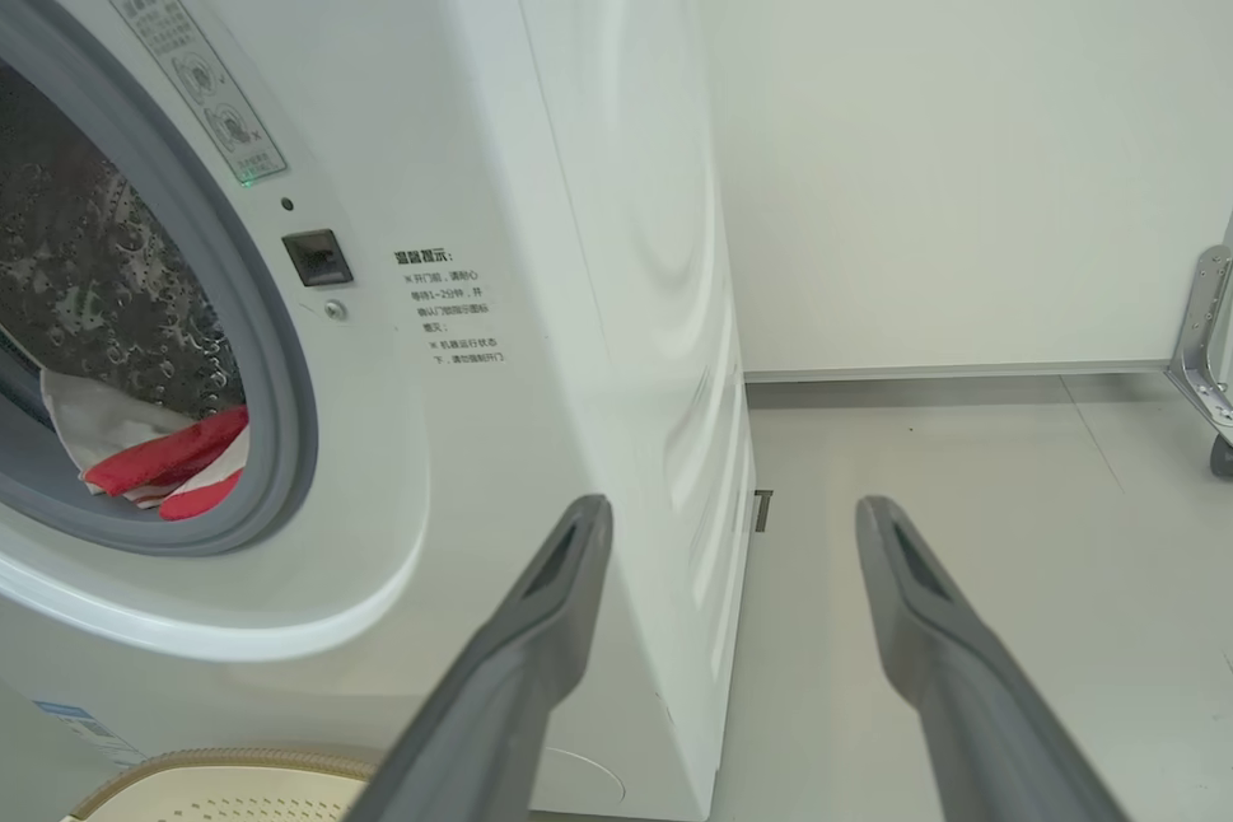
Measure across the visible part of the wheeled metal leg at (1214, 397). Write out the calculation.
Real span ≈ 25.6 cm
Endpoints: (1192, 278), (1230, 477)
Apparent span = sqrt((1230 - 1192)^2 + (477 - 278)^2) = 203 px
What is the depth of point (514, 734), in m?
0.069
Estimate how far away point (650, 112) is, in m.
0.389
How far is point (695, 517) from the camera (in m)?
0.476
